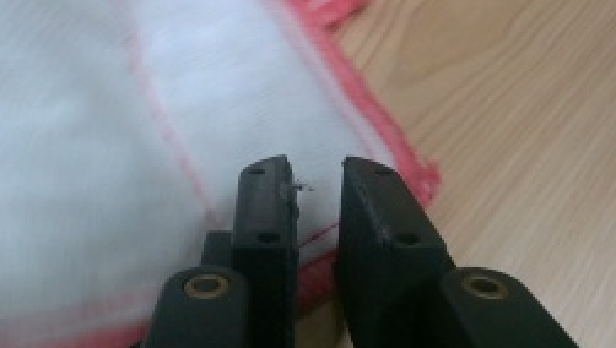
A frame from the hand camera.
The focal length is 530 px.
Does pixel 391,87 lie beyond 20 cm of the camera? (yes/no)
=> no
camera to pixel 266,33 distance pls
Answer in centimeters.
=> 11.9
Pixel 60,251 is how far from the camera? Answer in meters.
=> 0.089
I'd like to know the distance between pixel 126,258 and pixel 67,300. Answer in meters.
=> 0.012
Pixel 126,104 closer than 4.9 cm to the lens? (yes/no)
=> no
